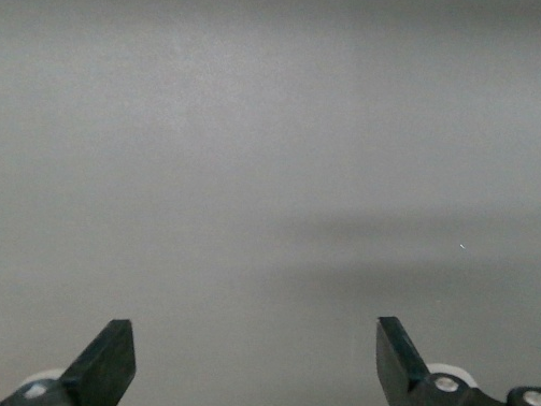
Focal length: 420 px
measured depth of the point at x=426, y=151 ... 19.7 inches
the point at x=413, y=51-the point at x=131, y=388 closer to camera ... the point at x=413, y=51
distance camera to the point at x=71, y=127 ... 20.1 inches
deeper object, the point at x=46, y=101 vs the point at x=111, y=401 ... the point at x=46, y=101
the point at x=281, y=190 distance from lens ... 20.3 inches
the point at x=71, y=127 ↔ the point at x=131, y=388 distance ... 13.8 inches
